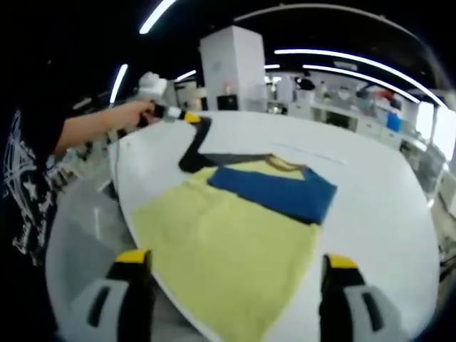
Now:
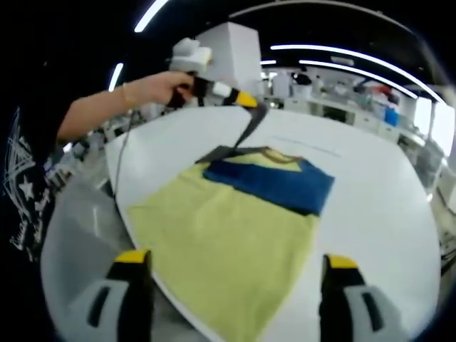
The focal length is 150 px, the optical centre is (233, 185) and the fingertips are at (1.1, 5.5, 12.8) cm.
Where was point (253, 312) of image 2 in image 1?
[254, 318]
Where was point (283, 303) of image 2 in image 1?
[285, 309]
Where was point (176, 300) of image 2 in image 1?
[178, 303]
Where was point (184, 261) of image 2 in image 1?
[186, 265]
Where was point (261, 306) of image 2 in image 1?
[262, 312]
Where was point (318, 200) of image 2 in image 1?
[321, 209]
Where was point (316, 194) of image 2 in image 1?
[319, 203]
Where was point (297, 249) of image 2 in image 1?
[299, 258]
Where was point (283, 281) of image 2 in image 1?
[285, 288]
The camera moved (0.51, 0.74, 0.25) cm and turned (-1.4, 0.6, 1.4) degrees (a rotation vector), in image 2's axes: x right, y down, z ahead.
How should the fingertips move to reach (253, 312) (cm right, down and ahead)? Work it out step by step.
Match in image 1: (254, 318)
Lens distortion: too large to triangulate
Estimated depth ≈ 13.3 cm
Right of the camera ≈ 2.4 cm
Down from the camera ≈ 15.6 cm
Offset = (right, down, depth) - fingertips = (2.4, 15.6, 13.3) - (1.1, 5.5, 12.8) = (1.3, 10.1, 0.5) cm
If I closed now, would that point be between the fingertips? no
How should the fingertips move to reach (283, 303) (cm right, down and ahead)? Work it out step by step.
Match in image 1: (285, 309)
Lens distortion: too large to triangulate
Estimated depth ≈ 13.9 cm
Right of the camera ≈ 6.4 cm
Down from the camera ≈ 15.0 cm
Offset = (right, down, depth) - fingertips = (6.4, 15.0, 13.9) - (1.1, 5.5, 12.8) = (5.3, 9.5, 1.1) cm
If I closed now, would that point be between the fingertips? no
